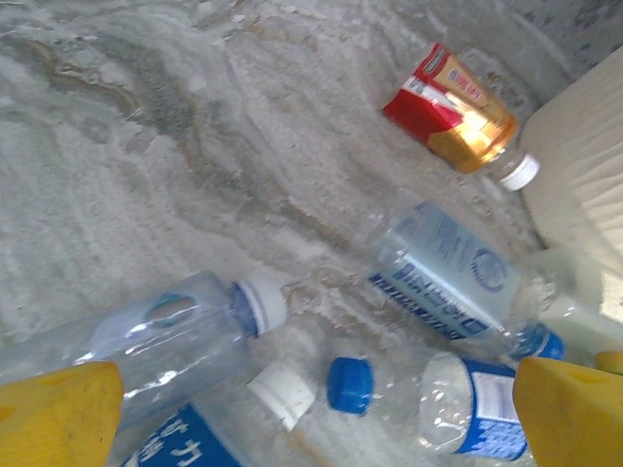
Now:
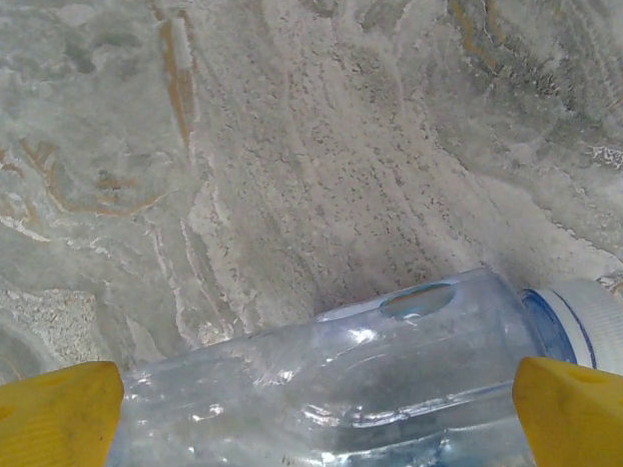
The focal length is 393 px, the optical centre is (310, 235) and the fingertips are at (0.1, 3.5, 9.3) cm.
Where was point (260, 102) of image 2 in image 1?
[50, 190]
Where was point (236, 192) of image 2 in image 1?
[27, 249]
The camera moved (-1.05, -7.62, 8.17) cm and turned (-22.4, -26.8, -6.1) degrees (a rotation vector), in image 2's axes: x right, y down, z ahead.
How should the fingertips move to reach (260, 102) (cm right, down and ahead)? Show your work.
Same point in image 1: (50, 190)
Lens distortion: small
Corrected for the turn = (50, 190) rotated by (22.4, 26.8, 6.1) degrees = (262, 21)
Disparity in y = 21 - 102 = -81 px
Pixels from centre = 21 - 235 = -214 px
Depth = (focal length · move down - pixels from centre · move ahead) / disparity = (393 · (-7.62) - (-214) · 8.17) / (-81) = (-2994.66 - (-1748.38)) / (-81) = -1246.28 / (-81) = 15.4 cm
Right of the camera = (x - centre x) · depth / focal length = (260 - 310) · 15.4 / 393 = -2.0 cm
Down from the camera = (y - centre y) · depth / focal length = (102 - 235) · 15.4 / 393 = -5.2 cm
Offset = (right, down, depth) - fingertips = (-2.0, -5.2, 15.4) - (0.1, 3.5, 9.3) = (-2.1, -8.7, 6.1) cm
Between the fingers? no
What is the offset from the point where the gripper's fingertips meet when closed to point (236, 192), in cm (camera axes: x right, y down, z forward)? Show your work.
Same point in image 1: (27, 249)
Lens distortion: small
Corrected for the turn = (27, 249) rotated by (22.4, 26.8, 6.1) degrees = (247, 81)
Disparity in y = 81 - 192 = -111 px
Pixels from centre = 81 - 235 = -154 px
Depth = (focal length · move down - pixels from centre · move ahead) / disparity = (393 · (-7.62) - (-154) · 8.17) / (-111) = (-2994.66 - (-1258.18)) / (-111) = -1736.48 / (-111) = 15.6 cm
Right of the camera = (x - centre x) · depth / focal length = (236 - 310) · 15.6 / 393 = -2.9 cm
Down from the camera = (y - centre y) · depth / focal length = (192 - 235) · 15.6 / 393 = -1.7 cm
Offset = (right, down, depth) - fingertips = (-2.9, -1.7, 15.6) - (0.1, 3.5, 9.3) = (-3.0, -5.2, 6.3) cm
Between the fingers? no
